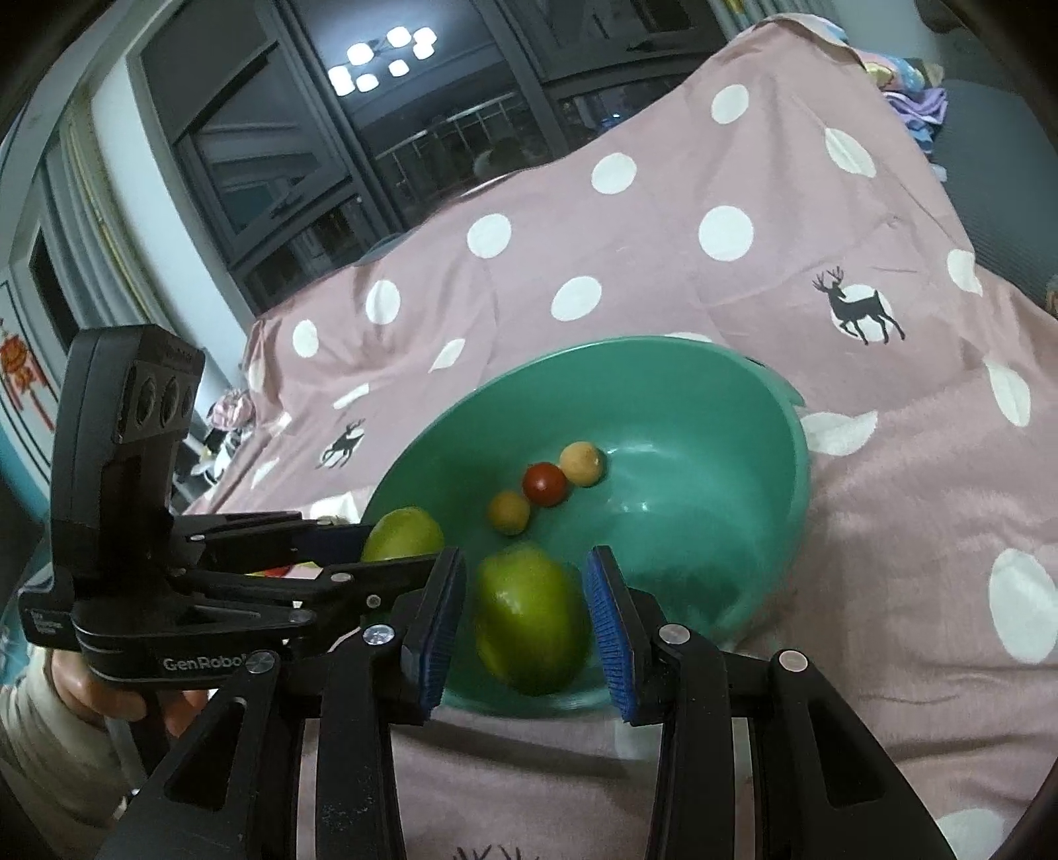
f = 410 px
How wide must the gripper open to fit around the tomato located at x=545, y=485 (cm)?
2.9
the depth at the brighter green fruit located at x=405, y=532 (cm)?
15.6
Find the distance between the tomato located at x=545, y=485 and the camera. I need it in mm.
253
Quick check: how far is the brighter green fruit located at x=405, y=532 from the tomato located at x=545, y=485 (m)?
0.115
